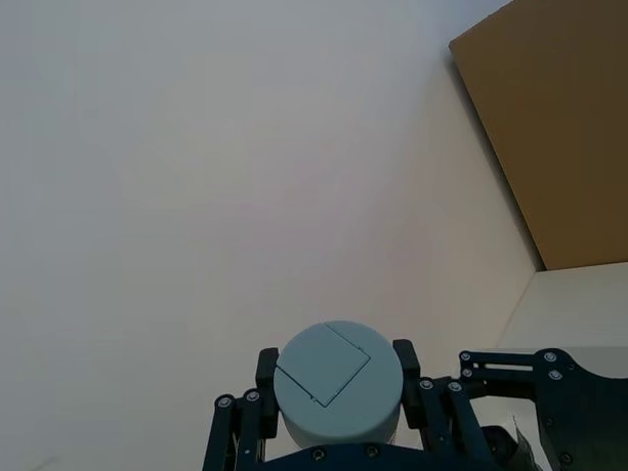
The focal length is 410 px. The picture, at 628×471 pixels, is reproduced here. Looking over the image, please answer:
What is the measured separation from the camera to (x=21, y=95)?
34.4 cm

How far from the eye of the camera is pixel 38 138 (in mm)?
348

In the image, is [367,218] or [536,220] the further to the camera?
[536,220]

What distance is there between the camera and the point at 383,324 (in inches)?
22.43

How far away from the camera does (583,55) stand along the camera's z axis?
658 mm

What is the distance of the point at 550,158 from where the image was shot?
0.761 metres

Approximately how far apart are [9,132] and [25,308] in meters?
0.147

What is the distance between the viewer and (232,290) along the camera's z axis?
1.436 feet

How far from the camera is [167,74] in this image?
428 mm

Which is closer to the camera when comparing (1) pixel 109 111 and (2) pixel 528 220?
(1) pixel 109 111

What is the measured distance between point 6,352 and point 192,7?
39.1cm

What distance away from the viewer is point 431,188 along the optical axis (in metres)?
0.703

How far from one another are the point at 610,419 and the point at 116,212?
0.388 metres

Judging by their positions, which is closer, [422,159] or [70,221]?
[70,221]

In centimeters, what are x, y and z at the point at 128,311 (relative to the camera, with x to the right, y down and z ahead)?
(-16.9, 7.0, 37.0)

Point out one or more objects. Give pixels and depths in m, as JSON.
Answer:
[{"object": "brown board", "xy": [564, 121], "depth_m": 0.716}]

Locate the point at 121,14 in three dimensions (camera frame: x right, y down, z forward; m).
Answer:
(-0.195, -0.224, 0.404)

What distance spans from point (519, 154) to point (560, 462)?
74.0 cm
